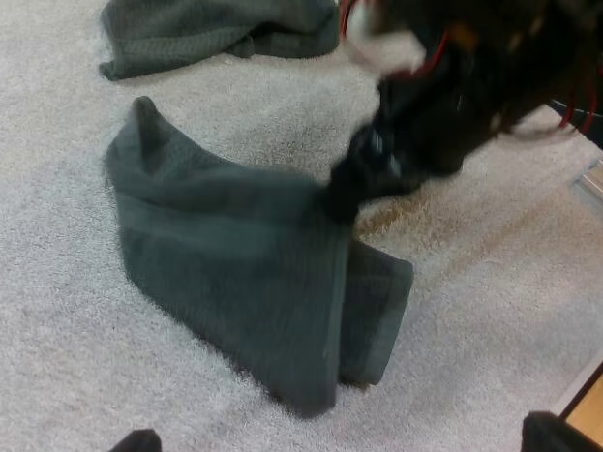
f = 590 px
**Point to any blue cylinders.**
Not in frame

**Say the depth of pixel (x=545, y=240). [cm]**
46.6 cm

